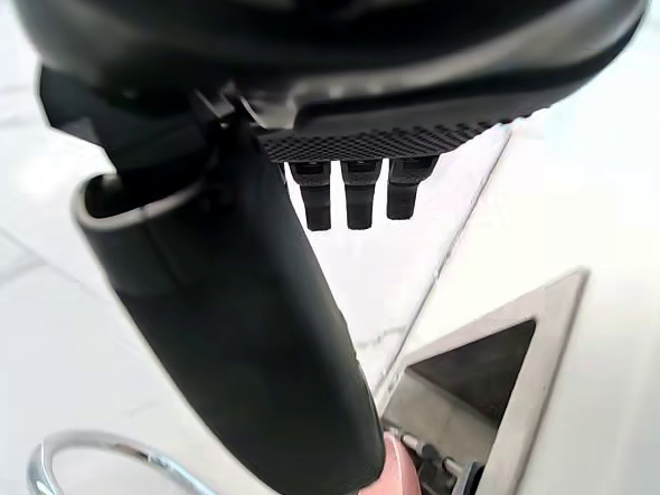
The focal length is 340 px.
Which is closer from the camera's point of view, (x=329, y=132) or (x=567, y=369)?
(x=329, y=132)

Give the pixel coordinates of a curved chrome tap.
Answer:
[97, 439]

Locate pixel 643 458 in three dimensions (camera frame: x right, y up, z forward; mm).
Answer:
(78, -52, 80)

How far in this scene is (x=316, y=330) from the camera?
0.214ft

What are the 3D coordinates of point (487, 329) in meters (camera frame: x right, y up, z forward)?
(0.101, -0.053, 0.216)

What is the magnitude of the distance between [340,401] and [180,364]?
34 mm

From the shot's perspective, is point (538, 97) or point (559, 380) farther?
point (559, 380)

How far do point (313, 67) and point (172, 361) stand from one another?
0.178 ft

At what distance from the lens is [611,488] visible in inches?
3.27

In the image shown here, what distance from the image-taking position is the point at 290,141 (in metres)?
0.070

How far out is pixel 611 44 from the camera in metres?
0.047

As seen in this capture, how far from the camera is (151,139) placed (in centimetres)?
5.3

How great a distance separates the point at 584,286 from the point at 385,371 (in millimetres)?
465

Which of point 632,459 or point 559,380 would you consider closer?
point 632,459

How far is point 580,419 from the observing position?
0.349 feet

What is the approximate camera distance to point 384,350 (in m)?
0.578

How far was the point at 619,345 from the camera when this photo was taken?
4.24 inches
